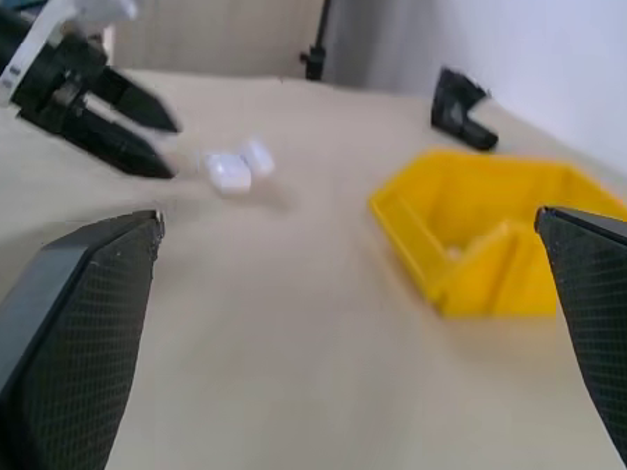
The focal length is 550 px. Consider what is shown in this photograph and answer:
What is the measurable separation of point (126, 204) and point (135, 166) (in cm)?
6.6

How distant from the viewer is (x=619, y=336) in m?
0.08

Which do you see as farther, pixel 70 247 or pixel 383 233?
pixel 383 233

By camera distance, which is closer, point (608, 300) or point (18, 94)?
point (608, 300)

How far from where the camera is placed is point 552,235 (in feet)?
0.33

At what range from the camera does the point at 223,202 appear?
0.47m

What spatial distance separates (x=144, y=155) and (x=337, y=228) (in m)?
0.18

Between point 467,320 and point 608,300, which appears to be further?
point 467,320

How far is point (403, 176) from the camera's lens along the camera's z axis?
450mm

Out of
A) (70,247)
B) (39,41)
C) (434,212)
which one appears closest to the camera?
(70,247)

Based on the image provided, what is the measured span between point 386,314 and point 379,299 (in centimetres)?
1.7

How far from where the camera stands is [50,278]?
7.0 centimetres

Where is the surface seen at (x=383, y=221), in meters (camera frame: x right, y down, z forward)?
(0.057, -0.012, 0.444)

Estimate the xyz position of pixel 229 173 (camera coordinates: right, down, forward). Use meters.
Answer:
(-0.073, -0.054, 0.474)

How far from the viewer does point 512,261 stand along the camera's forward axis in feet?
1.21

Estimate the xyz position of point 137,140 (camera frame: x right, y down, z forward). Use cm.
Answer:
(-12.0, -6.5, 37.3)

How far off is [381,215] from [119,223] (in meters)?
0.37

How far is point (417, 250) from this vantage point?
1.326ft

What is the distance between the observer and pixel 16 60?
12.60 inches

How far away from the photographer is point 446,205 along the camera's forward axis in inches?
18.68

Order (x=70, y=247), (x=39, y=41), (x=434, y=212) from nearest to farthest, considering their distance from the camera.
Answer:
(x=70, y=247) → (x=39, y=41) → (x=434, y=212)

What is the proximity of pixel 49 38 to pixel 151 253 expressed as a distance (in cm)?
29.0
